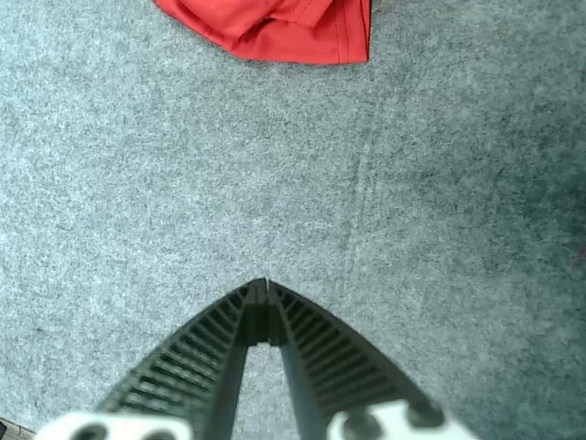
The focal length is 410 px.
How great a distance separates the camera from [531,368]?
0.232m

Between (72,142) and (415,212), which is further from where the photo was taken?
(72,142)

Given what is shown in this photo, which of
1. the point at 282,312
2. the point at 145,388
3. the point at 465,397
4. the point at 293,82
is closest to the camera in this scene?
the point at 145,388

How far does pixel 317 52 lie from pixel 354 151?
0.217 feet

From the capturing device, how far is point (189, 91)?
0.944ft

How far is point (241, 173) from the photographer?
0.911ft

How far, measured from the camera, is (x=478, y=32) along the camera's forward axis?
0.799 feet

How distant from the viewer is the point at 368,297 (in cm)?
25.6

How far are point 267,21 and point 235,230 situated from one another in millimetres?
134

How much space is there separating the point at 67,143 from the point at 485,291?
0.306m

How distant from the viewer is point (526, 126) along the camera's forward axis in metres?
0.237

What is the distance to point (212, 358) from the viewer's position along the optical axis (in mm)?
99

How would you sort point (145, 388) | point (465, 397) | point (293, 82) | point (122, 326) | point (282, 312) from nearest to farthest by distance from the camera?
point (145, 388) < point (282, 312) < point (465, 397) < point (293, 82) < point (122, 326)

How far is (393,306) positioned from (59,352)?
0.811ft

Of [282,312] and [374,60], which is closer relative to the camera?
[282,312]

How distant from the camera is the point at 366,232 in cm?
25.7

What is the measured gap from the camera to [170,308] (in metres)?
0.289

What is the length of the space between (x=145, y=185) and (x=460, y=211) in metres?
0.211

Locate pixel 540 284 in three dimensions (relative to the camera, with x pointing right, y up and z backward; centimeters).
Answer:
(14.0, -3.6, -23.3)

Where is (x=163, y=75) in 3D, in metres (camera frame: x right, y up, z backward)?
(-0.090, 0.102, -0.293)

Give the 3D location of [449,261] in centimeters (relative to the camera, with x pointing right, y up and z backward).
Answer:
(9.3, -2.4, -24.5)

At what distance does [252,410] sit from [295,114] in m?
0.196
